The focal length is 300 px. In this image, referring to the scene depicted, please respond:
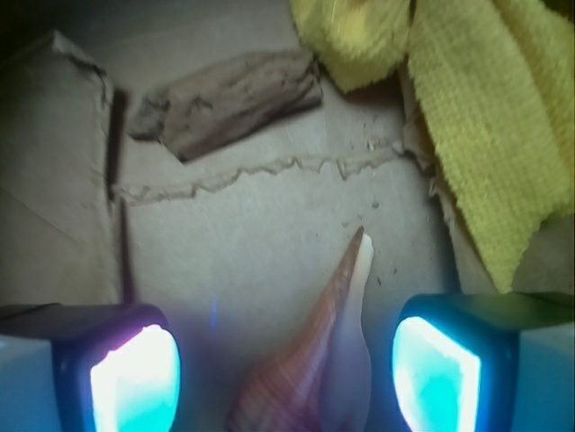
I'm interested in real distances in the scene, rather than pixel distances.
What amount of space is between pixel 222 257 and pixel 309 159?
0.04 metres

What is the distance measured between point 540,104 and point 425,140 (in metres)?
0.03

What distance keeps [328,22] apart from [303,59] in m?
0.01

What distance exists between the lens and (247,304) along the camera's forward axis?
0.313 ft

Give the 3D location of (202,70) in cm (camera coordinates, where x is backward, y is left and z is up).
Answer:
(-9.0, 2.2, 4.6)

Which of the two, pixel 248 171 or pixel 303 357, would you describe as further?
pixel 248 171

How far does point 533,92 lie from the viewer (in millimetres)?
64

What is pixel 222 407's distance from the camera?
9.1 centimetres

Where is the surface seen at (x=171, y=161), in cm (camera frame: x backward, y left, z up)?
(-10.0, 3.5, 2.0)

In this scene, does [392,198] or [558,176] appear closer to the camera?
[558,176]

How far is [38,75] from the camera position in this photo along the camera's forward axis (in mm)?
97

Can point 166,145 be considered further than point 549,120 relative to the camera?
Yes

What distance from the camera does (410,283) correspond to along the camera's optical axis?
98 millimetres

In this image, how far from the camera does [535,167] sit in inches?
2.72

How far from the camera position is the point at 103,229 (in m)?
0.09

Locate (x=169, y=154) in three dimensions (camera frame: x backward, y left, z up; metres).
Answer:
(-0.101, 0.035, 0.023)

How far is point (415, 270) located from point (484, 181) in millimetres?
36

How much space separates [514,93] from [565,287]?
0.08 meters

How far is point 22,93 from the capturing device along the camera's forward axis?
98 mm

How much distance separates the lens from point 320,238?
0.10m
